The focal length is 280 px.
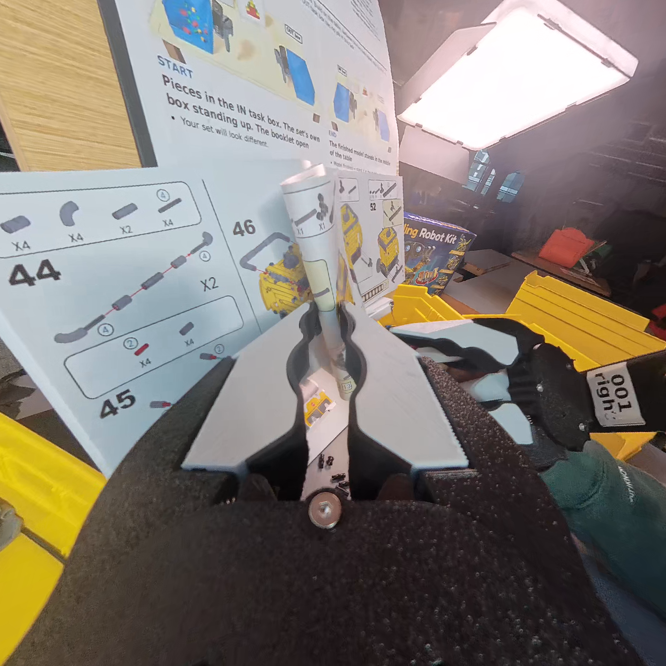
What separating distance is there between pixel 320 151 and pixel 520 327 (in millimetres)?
203

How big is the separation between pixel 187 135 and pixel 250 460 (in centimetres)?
15.2

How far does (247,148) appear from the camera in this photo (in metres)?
0.163

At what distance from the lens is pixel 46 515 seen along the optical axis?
0.192m

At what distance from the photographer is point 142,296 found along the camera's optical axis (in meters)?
0.117

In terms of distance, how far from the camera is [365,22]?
26.6 centimetres

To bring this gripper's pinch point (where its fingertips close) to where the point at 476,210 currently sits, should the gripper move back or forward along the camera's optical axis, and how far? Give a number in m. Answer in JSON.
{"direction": "forward", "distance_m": 0.521}

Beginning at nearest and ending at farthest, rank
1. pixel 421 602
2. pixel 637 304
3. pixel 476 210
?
pixel 421 602
pixel 476 210
pixel 637 304

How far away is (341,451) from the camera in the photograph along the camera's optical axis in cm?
34.1

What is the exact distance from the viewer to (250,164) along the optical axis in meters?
0.159

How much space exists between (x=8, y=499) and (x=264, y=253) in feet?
0.841

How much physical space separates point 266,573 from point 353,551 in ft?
0.047

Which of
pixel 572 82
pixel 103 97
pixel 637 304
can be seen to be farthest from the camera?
pixel 637 304

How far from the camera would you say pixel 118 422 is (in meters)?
0.112

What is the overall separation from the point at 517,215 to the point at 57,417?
5.062 m

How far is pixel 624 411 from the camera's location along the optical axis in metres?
0.180

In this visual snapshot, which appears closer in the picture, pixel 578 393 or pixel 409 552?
pixel 409 552

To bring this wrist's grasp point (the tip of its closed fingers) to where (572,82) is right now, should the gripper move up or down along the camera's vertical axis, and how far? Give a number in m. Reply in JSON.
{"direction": "up", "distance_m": 0.331}

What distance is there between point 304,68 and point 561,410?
0.298 metres

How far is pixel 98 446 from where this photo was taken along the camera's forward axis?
4.20 inches

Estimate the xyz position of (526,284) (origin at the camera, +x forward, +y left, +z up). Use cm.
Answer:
(68.4, -47.4, 11.9)

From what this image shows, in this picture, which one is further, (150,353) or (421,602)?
(150,353)

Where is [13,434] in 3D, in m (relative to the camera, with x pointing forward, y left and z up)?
(0.172, 0.197, -0.062)

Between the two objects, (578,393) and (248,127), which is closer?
(248,127)

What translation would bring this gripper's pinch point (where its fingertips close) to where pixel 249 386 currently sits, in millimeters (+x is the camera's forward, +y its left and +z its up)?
(-69, 25, -31)

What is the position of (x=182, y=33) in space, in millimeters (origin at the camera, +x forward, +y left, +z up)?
(130, 70, 139)

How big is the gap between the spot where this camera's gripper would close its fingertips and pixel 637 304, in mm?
4325
